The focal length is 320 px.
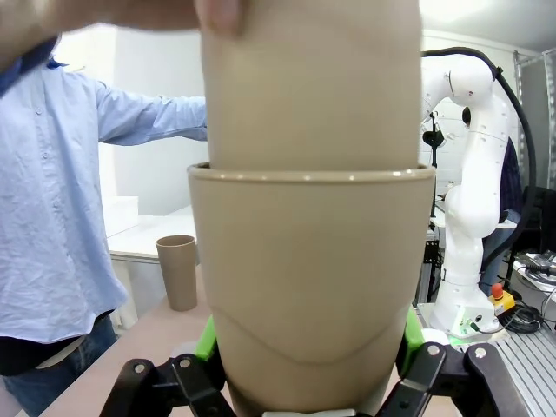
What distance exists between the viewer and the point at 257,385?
0.090 m

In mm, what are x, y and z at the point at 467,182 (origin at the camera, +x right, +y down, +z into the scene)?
(450, -76, 661)

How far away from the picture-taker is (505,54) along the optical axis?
9.008 feet

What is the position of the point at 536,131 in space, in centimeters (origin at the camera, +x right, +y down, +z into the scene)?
(292.6, -94.5, 264.5)

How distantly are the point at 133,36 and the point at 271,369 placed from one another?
2375 mm

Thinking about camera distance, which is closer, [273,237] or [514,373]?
[273,237]

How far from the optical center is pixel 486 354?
0.266 feet

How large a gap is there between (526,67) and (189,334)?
427.4 cm

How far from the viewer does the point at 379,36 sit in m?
0.060

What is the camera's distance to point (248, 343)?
0.277 ft

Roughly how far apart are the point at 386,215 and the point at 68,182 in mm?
598

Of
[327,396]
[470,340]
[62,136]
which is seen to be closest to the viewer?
[327,396]

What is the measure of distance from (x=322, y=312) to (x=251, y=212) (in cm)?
3.1

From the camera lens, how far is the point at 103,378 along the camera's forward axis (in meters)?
0.415

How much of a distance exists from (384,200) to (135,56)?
7.779 feet

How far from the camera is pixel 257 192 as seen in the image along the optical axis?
6.8cm

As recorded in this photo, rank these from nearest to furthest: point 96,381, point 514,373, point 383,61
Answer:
point 383,61 < point 96,381 < point 514,373

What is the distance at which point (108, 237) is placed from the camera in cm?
127.1

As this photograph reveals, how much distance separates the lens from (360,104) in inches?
2.56

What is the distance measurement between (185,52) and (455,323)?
3037 mm

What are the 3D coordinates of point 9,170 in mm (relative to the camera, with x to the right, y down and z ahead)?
(-435, -71, 369)

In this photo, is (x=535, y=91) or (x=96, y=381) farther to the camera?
(x=535, y=91)

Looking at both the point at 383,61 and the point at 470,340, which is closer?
the point at 383,61
